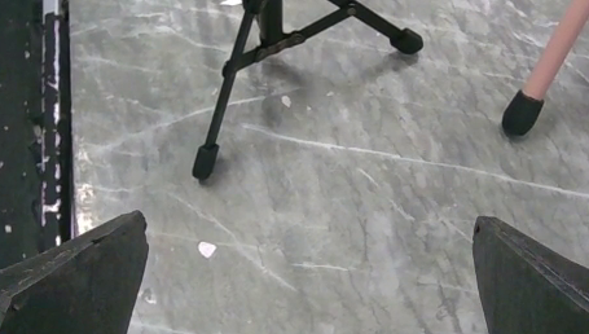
Of point <109, 302> and point <225, 53>, the one farther from the camera is point <225, 53>.
The range from the camera to point <479, 141> is 0.351 metres.
From the viewpoint of this photo, point <18, 8> is 0.388 metres away.
Point <513, 7> is at a depth of 0.394 metres.
The camera is separated from point <132, 262> by 0.144 metres.
